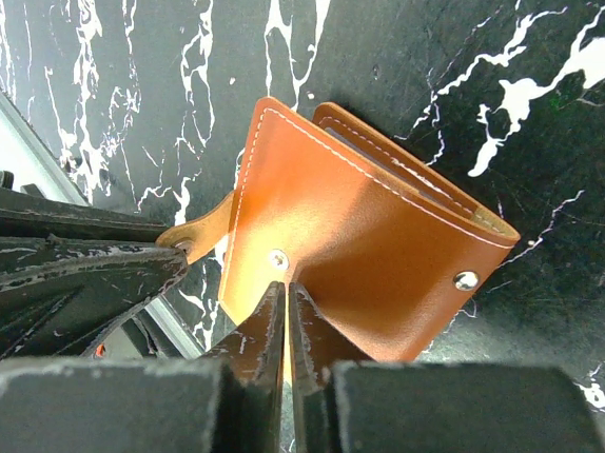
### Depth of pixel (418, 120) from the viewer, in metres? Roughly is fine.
Roughly 0.12 meters from the viewpoint.

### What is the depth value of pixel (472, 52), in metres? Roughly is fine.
Close to 0.10 meters.

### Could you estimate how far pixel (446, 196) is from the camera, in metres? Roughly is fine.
The depth is 0.12 meters.

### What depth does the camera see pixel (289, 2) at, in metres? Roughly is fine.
0.13 meters, roughly.

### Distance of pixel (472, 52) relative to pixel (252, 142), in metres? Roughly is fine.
About 0.07 meters apart.

